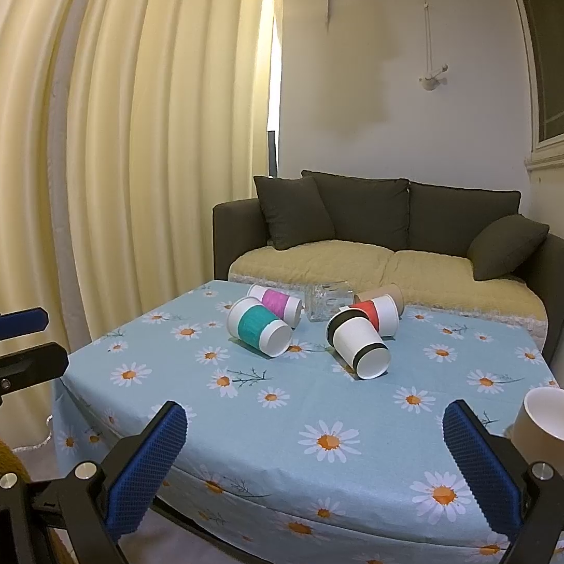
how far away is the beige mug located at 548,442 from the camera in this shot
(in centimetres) 22.0 centimetres
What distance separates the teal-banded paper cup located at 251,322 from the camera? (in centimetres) 47.3 centimetres
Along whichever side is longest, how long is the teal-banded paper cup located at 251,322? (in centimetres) 10.8 centimetres
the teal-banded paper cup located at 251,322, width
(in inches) 2.4 inches
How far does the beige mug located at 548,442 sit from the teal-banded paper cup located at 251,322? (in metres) 0.416 metres
